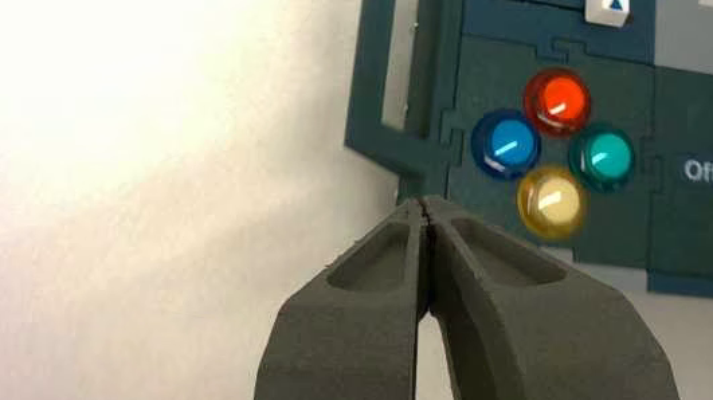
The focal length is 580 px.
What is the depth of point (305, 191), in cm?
33.7
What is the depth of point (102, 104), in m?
0.328
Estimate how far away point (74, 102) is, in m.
0.326
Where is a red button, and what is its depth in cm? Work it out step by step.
Location: (559, 101)
Endpoints: (524, 102), (590, 102)
Apparent size = 590 - 524 = 66 px
Physical size ≈ 3.0 cm
Distance from the camera = focal length × physical size / apparent size = 580 × 3.0 / 66 = 26.4 cm
